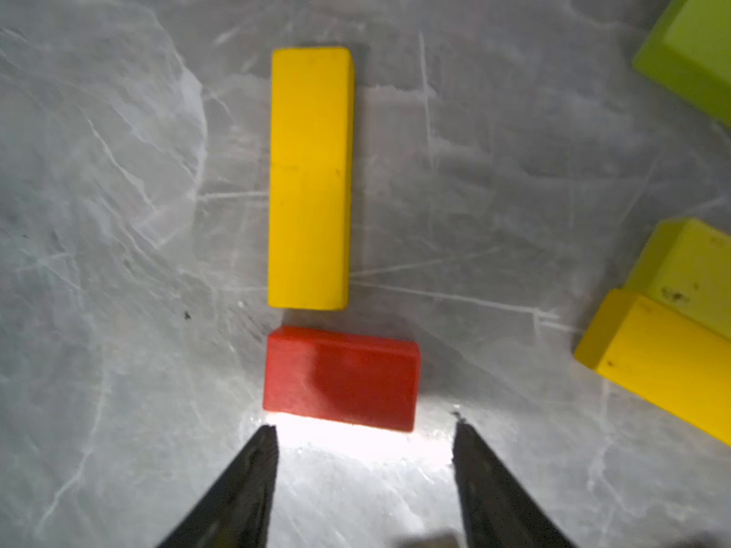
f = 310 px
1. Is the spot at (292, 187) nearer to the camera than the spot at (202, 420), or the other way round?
the spot at (292, 187)
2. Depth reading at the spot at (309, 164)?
4.5 inches
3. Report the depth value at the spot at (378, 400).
4.6 inches
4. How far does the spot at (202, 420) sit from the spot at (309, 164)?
4.6 inches
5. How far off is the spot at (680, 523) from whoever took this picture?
5.1 inches
